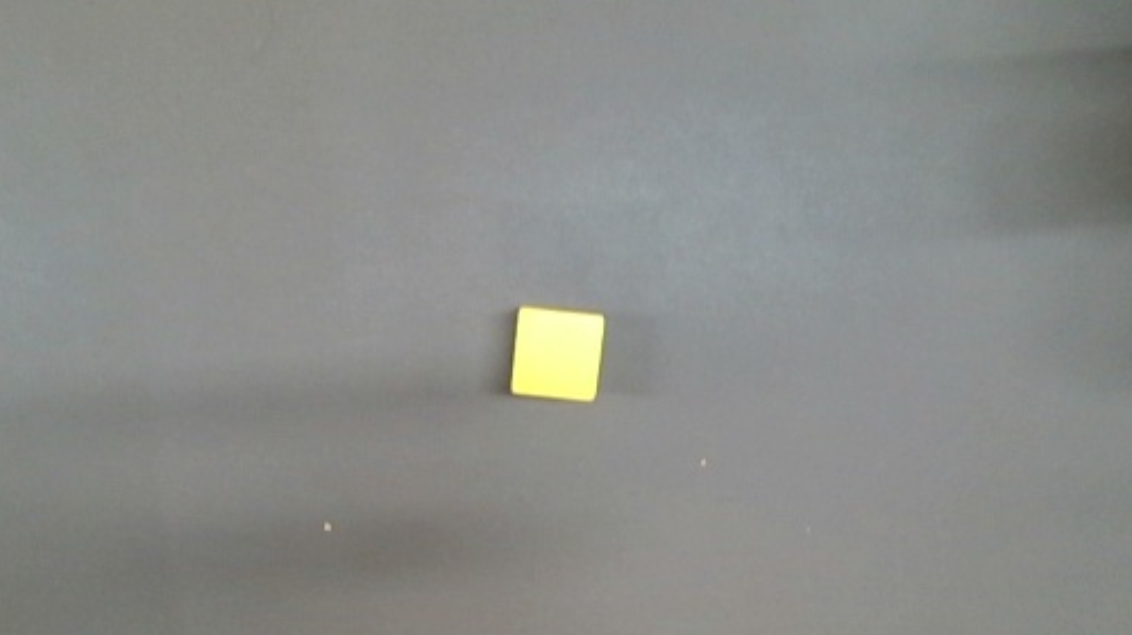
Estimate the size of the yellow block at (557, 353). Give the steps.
Physical size ≈ 5.1 cm
Edge pixels: (553, 398), (562, 310)
Apparent size = √((562 - 553)² + (398 - 310)²) = 88 px
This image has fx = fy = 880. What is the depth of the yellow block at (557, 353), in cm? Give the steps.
Depth = focal length · physical size / apparent size = 880 · 5.1 / 88 = 51.0 cm
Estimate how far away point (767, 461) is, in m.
0.56
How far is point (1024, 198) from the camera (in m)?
0.53
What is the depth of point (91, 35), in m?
0.53
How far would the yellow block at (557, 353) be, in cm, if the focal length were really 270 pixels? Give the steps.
Depth = focal length · physical size / apparent size = 270 · 5.1 / 88 = 15.6 cm
